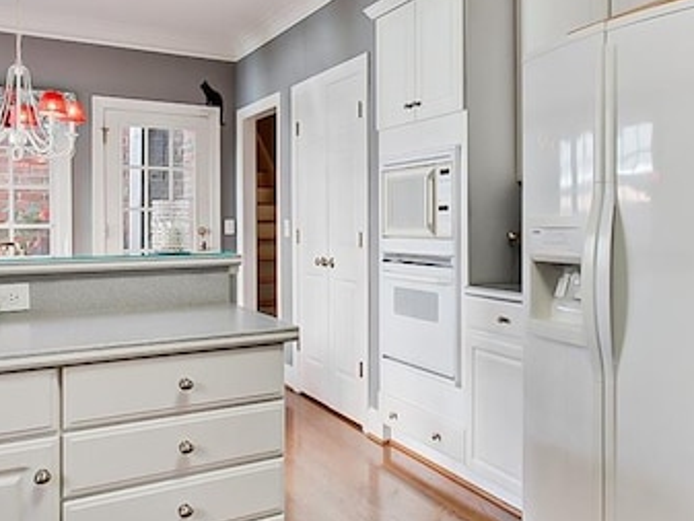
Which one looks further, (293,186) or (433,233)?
(293,186)

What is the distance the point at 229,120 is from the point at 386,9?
261cm

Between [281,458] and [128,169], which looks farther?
[128,169]

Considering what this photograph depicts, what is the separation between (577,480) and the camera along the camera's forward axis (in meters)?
1.99

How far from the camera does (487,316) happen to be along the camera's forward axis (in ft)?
9.19

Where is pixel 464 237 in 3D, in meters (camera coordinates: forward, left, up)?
(2.97, -0.53, 0.10)

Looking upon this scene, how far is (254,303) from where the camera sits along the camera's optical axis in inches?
225

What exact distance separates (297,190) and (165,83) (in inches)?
65.7

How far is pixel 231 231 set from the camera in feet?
18.9

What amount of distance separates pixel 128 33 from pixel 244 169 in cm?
134

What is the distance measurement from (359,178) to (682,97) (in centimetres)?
241

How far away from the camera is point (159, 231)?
2.35 metres

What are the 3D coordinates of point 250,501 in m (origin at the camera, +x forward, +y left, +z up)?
(1.75, 0.24, -0.60)

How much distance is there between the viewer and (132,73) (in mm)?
5429

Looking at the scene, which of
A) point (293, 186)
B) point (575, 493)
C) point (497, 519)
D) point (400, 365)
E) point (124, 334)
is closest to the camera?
point (124, 334)

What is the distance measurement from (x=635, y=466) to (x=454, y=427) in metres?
1.29

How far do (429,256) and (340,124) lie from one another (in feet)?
4.24

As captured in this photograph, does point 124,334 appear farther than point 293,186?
No

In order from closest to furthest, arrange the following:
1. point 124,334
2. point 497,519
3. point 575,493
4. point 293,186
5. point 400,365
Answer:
point 124,334, point 575,493, point 497,519, point 400,365, point 293,186

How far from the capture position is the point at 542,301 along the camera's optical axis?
2.17 metres

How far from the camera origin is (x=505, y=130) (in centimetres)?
306

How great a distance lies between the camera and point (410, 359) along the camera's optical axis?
3385 millimetres

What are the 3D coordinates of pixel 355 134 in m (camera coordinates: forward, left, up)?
(3.95, -0.06, 0.74)
